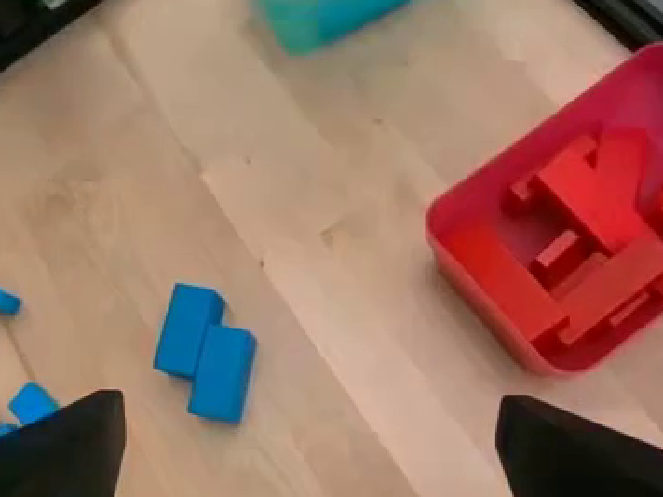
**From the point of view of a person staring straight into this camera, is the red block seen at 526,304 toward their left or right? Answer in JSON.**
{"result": "left"}

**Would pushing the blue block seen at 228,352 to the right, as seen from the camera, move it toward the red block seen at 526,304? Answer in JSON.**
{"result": "yes"}

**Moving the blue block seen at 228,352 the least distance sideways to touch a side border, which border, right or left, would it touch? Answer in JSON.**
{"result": "left"}

